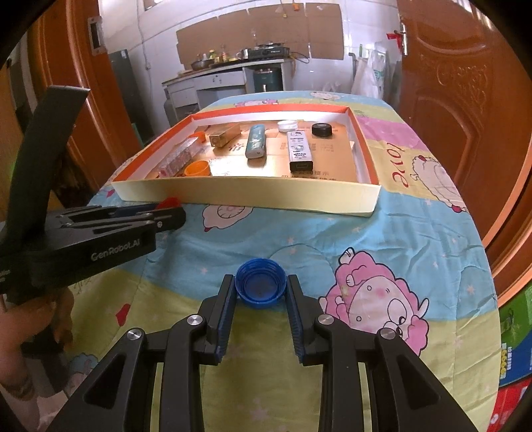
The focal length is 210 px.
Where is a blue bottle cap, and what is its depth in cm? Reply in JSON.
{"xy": [259, 279], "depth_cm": 12.4}
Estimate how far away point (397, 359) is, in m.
0.052
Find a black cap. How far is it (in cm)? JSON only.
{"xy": [320, 129], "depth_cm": 25.4}
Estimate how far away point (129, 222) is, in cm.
11.5
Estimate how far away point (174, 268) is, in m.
0.149
